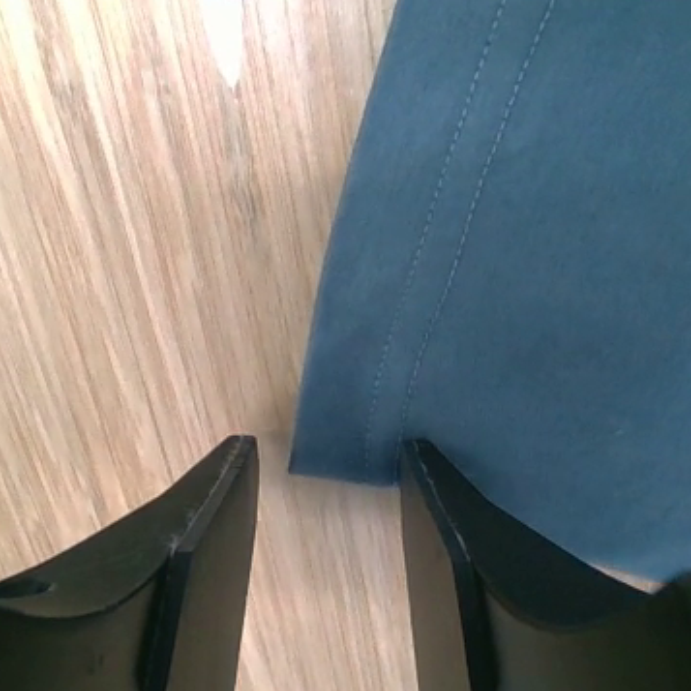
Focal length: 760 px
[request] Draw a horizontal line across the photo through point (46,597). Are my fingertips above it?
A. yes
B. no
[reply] A
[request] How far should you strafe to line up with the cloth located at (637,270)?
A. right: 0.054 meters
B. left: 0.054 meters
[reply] A
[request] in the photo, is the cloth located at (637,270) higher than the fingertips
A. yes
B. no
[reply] A
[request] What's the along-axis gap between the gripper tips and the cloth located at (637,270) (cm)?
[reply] 1.4 centimeters
